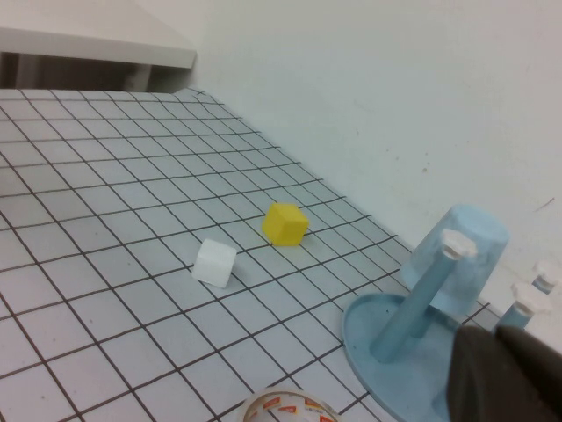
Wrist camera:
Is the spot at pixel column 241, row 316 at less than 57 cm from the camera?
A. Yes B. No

A

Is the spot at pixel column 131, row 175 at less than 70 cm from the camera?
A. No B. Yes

B

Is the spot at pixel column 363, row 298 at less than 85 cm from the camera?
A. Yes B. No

A

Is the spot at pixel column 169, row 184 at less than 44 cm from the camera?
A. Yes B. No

B

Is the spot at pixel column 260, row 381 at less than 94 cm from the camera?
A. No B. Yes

B

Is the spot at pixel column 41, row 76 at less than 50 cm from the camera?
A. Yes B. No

B

